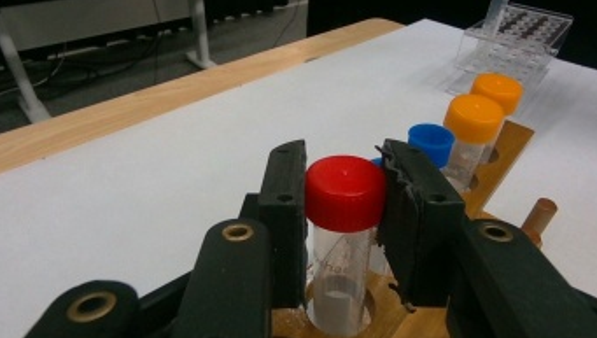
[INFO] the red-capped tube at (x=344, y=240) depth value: 9.0 centimeters
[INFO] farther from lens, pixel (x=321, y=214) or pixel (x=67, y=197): pixel (x=67, y=197)
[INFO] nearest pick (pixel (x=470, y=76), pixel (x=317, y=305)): pixel (x=317, y=305)
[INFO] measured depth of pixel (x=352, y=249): 9.1 centimeters
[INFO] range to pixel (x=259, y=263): 6.1 centimeters
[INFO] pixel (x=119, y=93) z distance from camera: 166.4 centimeters
